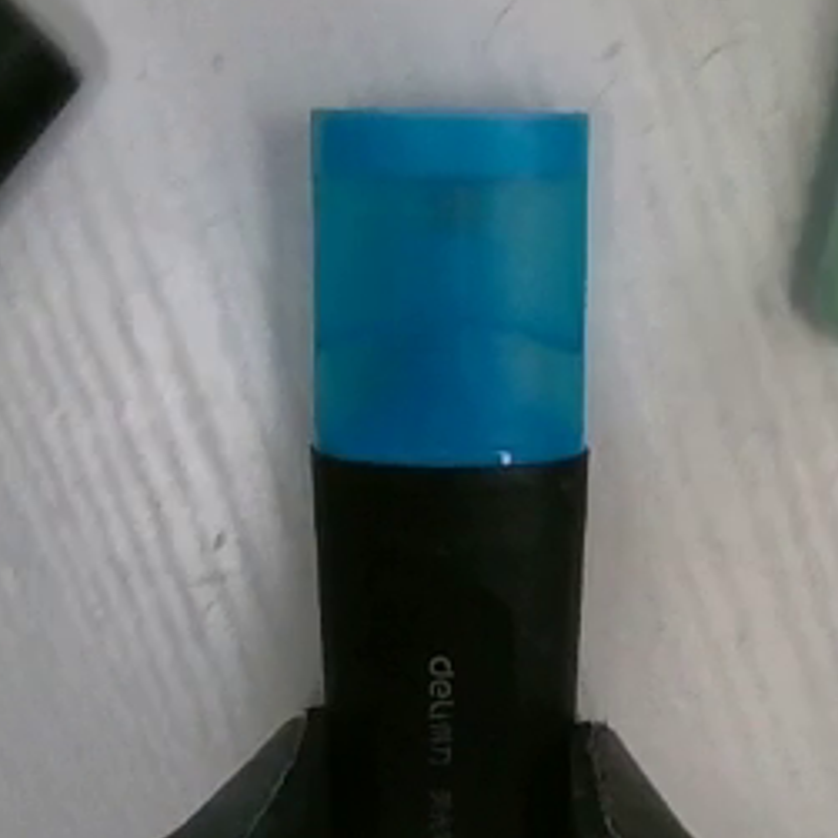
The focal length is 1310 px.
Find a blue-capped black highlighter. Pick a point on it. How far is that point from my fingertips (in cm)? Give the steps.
Where the fingertips would meet: pixel (453, 752), depth ~ 14.9 cm
Blue-capped black highlighter: pixel (452, 218), depth ~ 11.7 cm
Forward = object depth - fingertip depth = 11.7 - 14.9 = -3.2 cm
Right of the fingertips ~ 0.1 cm
Down from the fingertips ~ -5.1 cm
Total distance = sqrt(forward**2 + right**2 + down**2) = sqrt((-3.2)**2 + 0.1**2 + (-5.1)**2) = 6.0 cm
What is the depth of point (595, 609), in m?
0.15
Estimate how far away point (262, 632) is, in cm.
14.6
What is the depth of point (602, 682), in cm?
14.9
